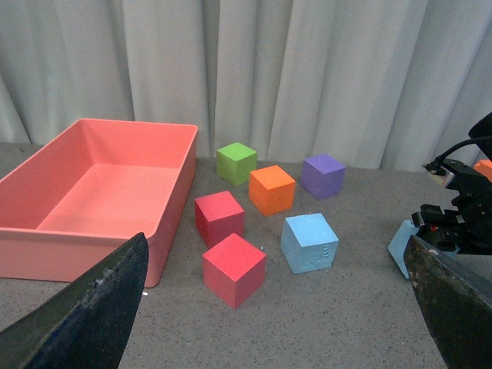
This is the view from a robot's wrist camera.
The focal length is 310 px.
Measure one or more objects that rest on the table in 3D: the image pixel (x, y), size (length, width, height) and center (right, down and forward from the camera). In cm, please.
red cube: [234, 269], [6.1, 6.0, 5.9], [-1.5, 11.8, 40.2] cm

